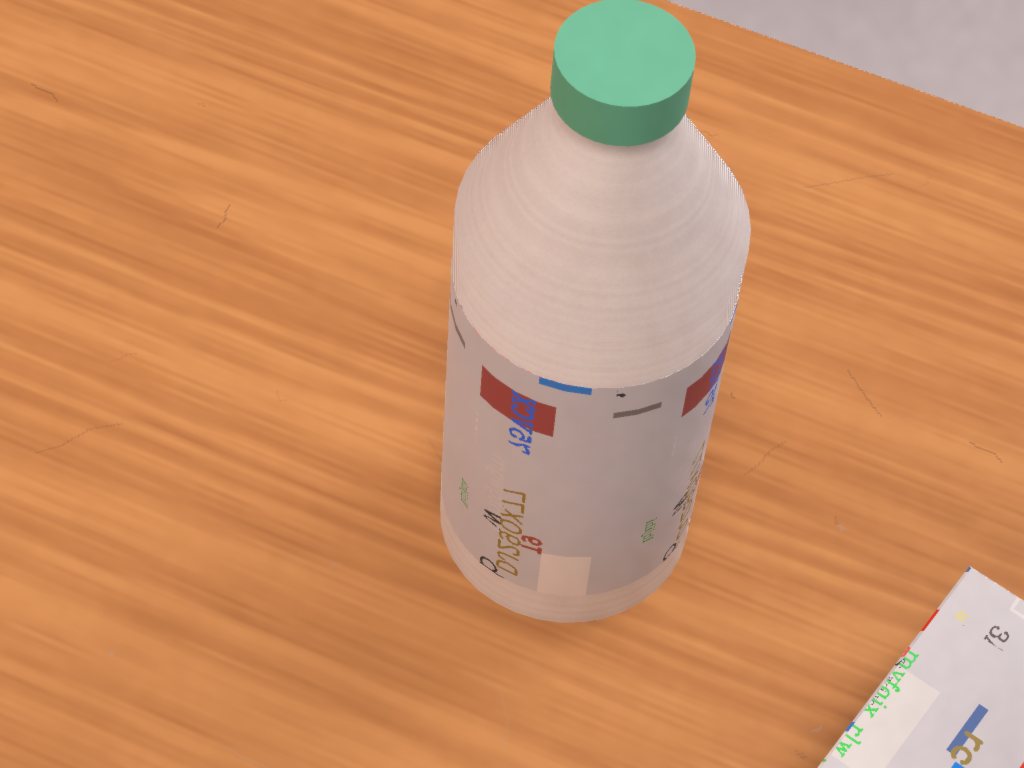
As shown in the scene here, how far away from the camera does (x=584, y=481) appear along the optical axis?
1.957ft

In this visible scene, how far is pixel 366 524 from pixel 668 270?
0.161m

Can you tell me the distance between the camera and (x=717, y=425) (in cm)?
69.4

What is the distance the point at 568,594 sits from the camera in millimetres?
644

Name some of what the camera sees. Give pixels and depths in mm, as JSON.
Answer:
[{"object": "bottle", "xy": [589, 325], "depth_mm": 545}]

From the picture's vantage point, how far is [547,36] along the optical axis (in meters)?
0.772

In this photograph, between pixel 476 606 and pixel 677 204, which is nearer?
pixel 677 204

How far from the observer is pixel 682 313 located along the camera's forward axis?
549mm

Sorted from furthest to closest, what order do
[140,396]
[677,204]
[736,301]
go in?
1. [140,396]
2. [736,301]
3. [677,204]

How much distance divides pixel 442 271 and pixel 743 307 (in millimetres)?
89

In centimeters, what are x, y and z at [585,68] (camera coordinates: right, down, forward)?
(1.5, -6.6, 51.4)

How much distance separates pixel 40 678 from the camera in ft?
2.100

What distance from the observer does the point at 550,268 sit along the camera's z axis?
0.541 meters

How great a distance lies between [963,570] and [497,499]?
140mm

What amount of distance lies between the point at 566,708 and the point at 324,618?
0.069 meters

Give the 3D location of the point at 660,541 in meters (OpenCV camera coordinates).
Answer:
(0.039, 0.041, 0.638)

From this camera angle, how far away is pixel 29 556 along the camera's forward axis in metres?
0.660

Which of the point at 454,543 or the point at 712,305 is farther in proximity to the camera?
the point at 454,543
